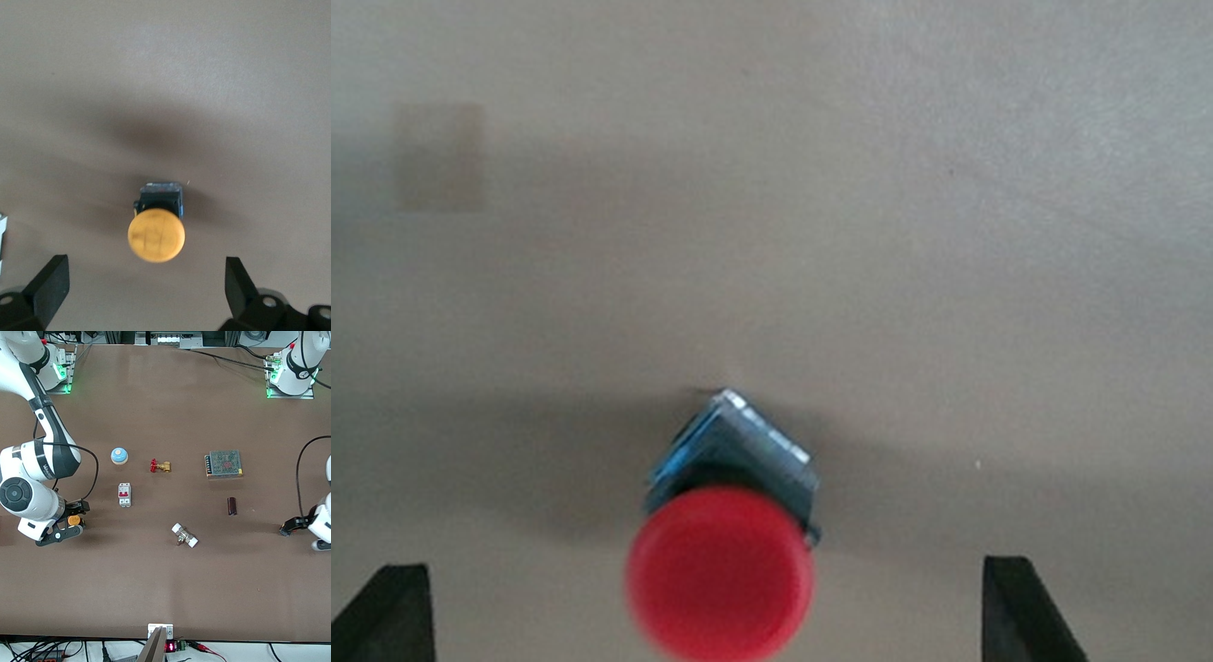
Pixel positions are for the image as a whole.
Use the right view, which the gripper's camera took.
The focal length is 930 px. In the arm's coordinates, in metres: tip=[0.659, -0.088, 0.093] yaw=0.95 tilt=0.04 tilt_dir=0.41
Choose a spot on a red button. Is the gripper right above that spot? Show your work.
Red button: at (721, 571)
Going straight down, the gripper lands at: (716, 522)
Error right in the image ≈ 0.001 m
Error up in the image ≈ -0.009 m
Image right, in the arm's axes = (cos(yaw), sin(yaw)) = (cos(0.95), sin(0.95)) = (0.582, 0.813)
Image up, in the arm's axes = (-sin(yaw), cos(yaw)) = (-0.813, 0.582)
Move = error right × image right + error up × image up = 0.001 × (0.582, 0.813) + (-0.009) × (-0.813, 0.582) = (0.008, -0.004) m
New position = tip + move = (0.659, -0.088) + (0.008, -0.004) = (0.667, -0.092) m
Distance to move = √(0.008² + (-0.004)²) = 0.009 m
Lined up (within 0.02 m)? 0.009 < 0.02, so yes
